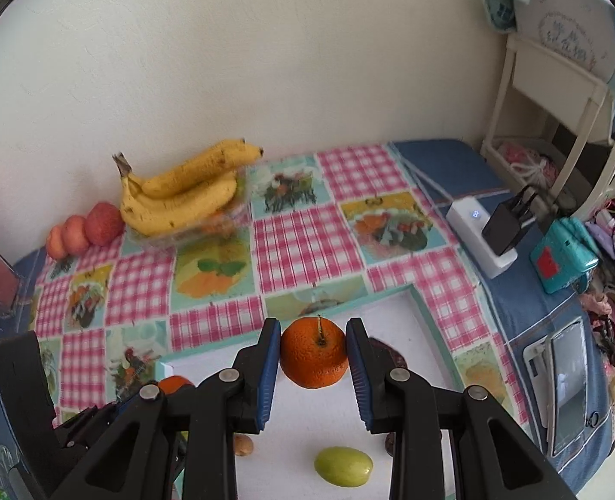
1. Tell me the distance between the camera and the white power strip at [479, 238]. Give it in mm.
approximately 284 mm
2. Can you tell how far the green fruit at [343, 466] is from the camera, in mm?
approximately 159 mm
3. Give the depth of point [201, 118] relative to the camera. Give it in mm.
approximately 352 mm
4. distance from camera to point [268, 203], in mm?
approximately 387 mm
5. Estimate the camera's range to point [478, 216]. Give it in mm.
approximately 300 mm
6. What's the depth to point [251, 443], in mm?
approximately 194 mm
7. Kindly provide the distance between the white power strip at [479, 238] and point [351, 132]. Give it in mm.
approximately 278 mm
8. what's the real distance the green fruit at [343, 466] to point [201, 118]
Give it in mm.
approximately 469 mm
